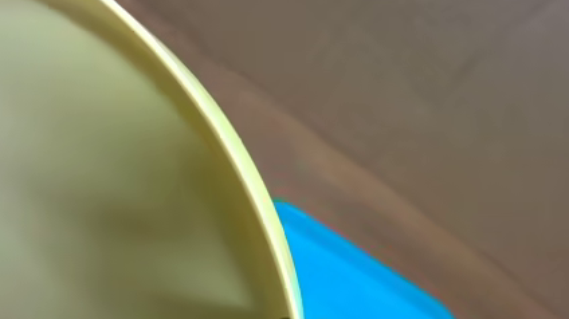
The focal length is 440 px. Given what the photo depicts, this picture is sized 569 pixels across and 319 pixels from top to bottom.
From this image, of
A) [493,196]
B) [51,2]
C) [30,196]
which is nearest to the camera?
[51,2]

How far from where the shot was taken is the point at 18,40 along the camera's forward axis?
4.32 inches

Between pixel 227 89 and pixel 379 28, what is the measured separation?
19.9 cm

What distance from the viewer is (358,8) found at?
521 millimetres

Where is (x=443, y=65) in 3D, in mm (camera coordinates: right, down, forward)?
(196, -116, 534)

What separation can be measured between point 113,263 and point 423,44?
0.489 meters

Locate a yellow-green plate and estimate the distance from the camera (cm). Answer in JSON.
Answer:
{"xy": [51, 186], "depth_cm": 12.2}

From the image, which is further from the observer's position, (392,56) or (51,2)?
(392,56)

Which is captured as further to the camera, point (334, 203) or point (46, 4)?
point (334, 203)

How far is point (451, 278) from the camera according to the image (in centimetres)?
58.4

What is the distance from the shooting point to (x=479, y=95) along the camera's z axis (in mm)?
544

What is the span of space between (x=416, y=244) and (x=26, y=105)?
1.793 feet

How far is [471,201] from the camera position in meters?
0.633

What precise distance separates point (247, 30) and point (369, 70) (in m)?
0.164

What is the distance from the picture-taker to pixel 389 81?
0.562m

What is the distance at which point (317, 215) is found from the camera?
19.83 inches

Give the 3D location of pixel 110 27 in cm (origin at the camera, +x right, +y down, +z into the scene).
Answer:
(-3.8, -2.9, 9.8)

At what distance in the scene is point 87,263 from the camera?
123 millimetres
